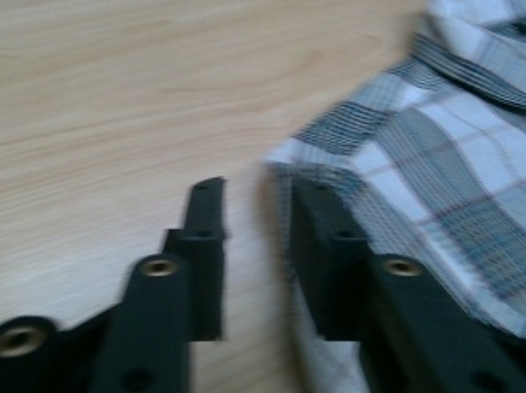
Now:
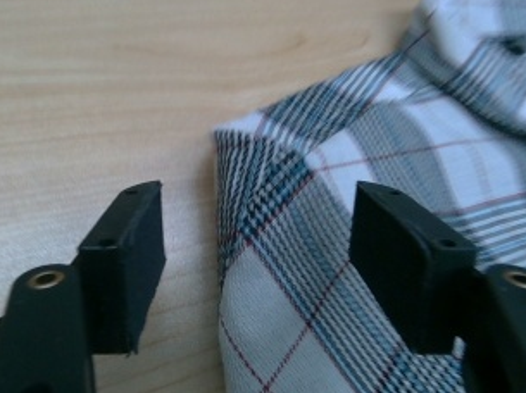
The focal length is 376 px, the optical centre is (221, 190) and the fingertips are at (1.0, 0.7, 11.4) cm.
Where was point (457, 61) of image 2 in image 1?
[467, 53]
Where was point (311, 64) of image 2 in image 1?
[329, 76]
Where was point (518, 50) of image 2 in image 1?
[525, 31]
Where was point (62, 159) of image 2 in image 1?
[135, 188]
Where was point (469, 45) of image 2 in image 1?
[478, 35]
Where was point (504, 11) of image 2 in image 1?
out of view
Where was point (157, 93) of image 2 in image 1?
[202, 125]
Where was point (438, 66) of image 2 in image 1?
[449, 61]
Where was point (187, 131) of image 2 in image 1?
[231, 152]
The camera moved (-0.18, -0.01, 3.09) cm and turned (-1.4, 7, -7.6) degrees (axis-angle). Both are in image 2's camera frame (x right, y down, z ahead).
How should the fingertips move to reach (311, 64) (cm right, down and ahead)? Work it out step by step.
In image 1: (329, 76)
Lens distortion: small
Corrected for the turn = (329, 76) rotated by (1.4, -7, 7.6) degrees = (296, 81)
Shift in y = 81 - 64 = 17 px
Pixels from centre = 81 - 190 = -109 px
Depth = (focal length · move down - pixels from centre · move ahead) / shift = (376 · (-0.01) - (-109) · 3.09) / 17 = (-3.76 - (-336.81)) / 17 = 333.05 / 17 = 19.6 cm
Right of the camera = (x - centre x) · depth / focal length = (311 - 221) · 19.6 / 376 = 4.7 cm
Down from the camera = (y - centre y) · depth / focal length = (64 - 190) · 19.6 / 376 = -6.6 cm
From the fingertips = (right, down, depth) - fingertips = (4.7, -6.6, 19.6) - (1.0, 0.7, 11.4) = (3.7, -7.3, 8.2) cm
Is that point where the fingertips would close? no
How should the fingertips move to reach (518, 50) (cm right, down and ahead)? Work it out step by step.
In image 1: (525, 31)
Lens distortion: small
Corrected for the turn = (525, 31) rotated by (1.4, -7, 7.6) degrees = (475, 70)
Shift in x = 475 - 518 = -43 px
Pixels from centre = 475 - 221 = 254 px
Depth = (focal length · move right - pixels from centre · move ahead) / shift = (376 · (-0.18) - 254 · 3.09) / (-43) = (-67.68 - 784.86) / (-43) = -852.54 / (-43) = 19.8 cm
Right of the camera ≈ 15.8 cm
Down from the camera ≈ -7.4 cm
From the fingertips = (right, down, depth) - fingertips = (15.8, -7.4, 19.8) - (1.0, 0.7, 11.4) = (14.8, -8.1, 8.4) cm
Is that point where the fingertips would close? no
